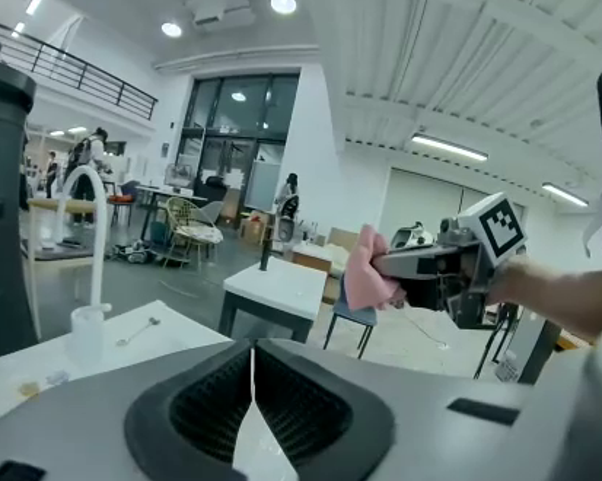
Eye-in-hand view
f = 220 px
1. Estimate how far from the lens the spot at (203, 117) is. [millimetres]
5864mm.
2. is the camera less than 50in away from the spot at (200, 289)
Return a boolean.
False
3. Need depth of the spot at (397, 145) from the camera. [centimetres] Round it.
472cm.
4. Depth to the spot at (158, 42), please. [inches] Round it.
160in.
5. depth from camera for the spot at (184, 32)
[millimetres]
3893mm.
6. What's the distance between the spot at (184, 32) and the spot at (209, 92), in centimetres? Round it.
202cm.
